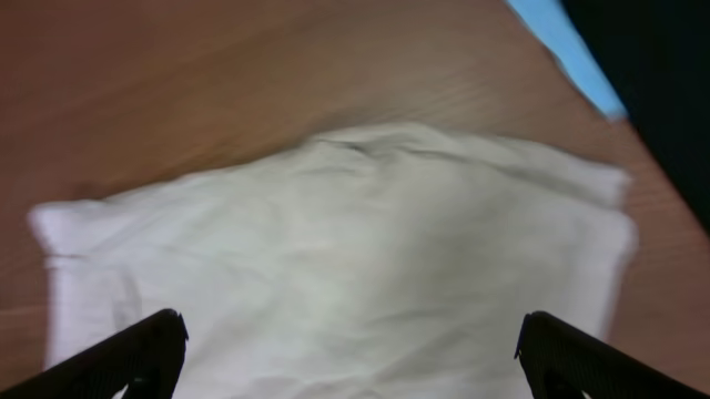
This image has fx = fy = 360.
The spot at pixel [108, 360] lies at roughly 0.066 metres from the camera.
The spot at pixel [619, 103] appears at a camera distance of 0.294 metres.
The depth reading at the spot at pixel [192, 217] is 0.355 metres.
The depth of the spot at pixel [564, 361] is 0.076 metres.
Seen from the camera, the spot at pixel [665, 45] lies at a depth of 0.285 metres.
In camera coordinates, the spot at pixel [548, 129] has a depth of 0.308 metres.
